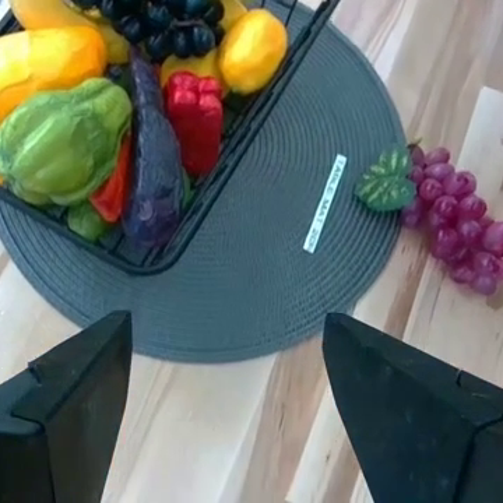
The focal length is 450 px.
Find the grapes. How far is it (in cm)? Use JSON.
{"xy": [456, 222], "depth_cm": 35.5}
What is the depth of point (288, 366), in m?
0.35
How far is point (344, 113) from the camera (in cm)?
41.8
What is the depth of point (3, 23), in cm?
39.8
